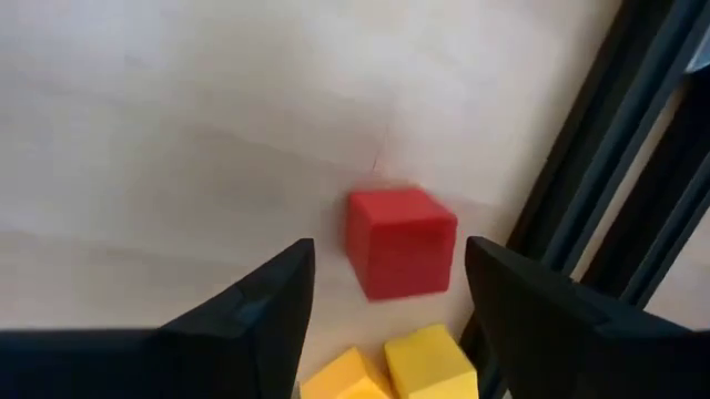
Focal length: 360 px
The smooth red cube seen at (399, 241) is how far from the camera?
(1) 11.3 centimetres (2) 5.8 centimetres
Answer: (1) 11.3 centimetres
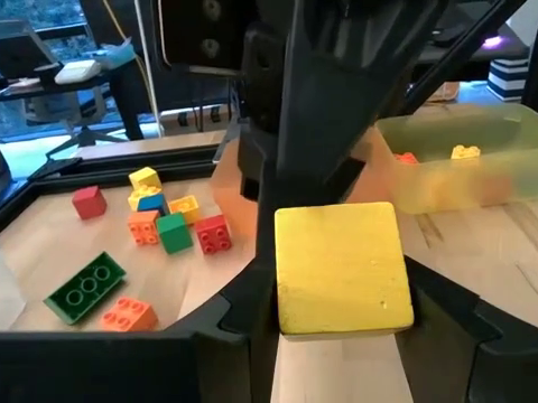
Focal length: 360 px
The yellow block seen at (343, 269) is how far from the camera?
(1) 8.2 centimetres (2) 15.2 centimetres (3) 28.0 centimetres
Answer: (1) 8.2 centimetres
